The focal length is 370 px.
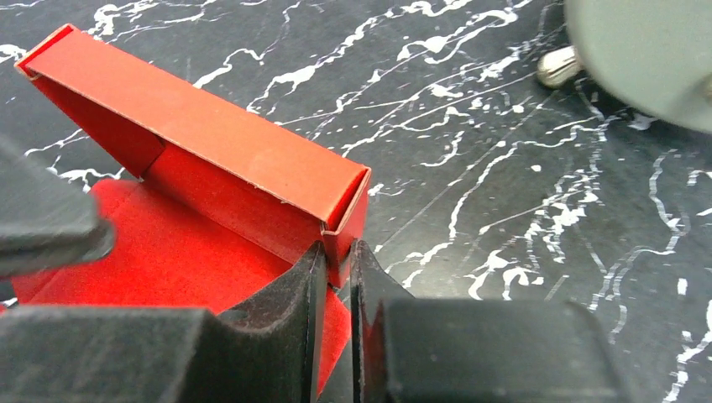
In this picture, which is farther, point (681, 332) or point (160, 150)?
point (681, 332)

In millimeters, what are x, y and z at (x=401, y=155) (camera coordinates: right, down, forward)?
(28, -31, 227)

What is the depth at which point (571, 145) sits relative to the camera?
9.59 inches

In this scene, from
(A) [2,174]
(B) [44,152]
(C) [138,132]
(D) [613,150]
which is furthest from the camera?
(D) [613,150]

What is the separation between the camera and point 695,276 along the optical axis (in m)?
0.208

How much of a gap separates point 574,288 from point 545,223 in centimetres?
3.9

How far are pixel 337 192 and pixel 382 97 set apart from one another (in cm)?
15.2

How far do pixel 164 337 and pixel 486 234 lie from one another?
0.652 feet

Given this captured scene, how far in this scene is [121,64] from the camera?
0.125 meters

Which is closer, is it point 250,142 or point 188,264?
point 250,142

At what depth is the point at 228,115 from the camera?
12.1cm

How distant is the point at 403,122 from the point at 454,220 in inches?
2.89

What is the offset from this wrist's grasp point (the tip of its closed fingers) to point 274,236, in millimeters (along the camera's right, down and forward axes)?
(-31, -3, 25)

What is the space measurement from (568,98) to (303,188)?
0.239 meters

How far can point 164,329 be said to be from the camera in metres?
0.032

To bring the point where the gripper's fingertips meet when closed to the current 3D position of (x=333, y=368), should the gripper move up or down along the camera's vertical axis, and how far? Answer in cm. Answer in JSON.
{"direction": "down", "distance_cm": 5.8}

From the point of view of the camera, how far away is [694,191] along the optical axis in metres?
0.236

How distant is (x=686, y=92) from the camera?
0.215m

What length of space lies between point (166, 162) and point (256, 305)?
0.119 meters

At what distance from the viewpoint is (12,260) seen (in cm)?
10.4

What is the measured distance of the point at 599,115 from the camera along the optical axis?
0.259 meters

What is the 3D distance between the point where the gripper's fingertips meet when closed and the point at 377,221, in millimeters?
60

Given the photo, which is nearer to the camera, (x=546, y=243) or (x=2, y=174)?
(x=2, y=174)

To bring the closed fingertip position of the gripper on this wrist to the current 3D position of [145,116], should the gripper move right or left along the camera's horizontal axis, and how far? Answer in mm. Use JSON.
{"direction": "left", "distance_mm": 60}

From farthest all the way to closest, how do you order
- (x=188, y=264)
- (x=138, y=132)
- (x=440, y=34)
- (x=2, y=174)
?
(x=440, y=34), (x=188, y=264), (x=138, y=132), (x=2, y=174)

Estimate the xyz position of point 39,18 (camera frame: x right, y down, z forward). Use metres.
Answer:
(-0.221, -0.130, 0.251)

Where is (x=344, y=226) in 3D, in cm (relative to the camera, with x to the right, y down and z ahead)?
(-0.4, 0.7, 11.7)
